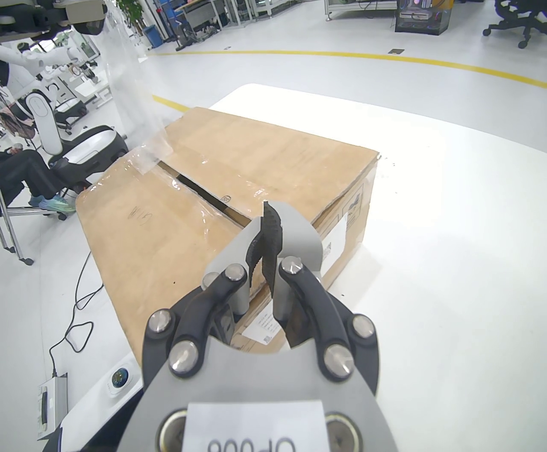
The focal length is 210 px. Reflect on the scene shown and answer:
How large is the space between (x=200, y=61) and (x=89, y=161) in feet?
8.914

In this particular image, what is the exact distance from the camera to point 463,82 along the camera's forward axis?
126.8 cm

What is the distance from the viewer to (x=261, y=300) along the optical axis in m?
0.136

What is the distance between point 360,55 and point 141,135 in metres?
2.473

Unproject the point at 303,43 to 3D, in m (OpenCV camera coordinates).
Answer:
(0.494, -2.228, 2.446)

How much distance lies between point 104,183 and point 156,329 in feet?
0.941

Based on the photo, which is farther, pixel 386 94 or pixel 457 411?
pixel 386 94

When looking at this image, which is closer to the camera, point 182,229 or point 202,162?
point 182,229

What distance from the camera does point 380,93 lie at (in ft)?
4.754

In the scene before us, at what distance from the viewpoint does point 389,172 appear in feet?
1.141

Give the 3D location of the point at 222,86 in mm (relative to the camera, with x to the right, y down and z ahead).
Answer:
(-508, -1609, 2404)

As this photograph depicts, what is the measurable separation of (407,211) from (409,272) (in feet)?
0.323

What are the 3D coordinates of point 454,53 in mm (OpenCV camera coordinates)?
(1595, -1391, 1484)

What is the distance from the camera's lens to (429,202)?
297 millimetres

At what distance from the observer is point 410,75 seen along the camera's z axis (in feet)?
4.837

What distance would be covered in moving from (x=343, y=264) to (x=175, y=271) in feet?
0.663

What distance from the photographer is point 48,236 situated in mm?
1725

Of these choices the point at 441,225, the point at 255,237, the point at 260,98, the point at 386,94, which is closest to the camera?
the point at 255,237

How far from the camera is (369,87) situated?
5.040 feet

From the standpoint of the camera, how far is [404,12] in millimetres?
1816

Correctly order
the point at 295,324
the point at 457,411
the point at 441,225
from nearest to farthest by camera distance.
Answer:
the point at 295,324 < the point at 457,411 < the point at 441,225

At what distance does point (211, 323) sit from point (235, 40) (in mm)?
4636
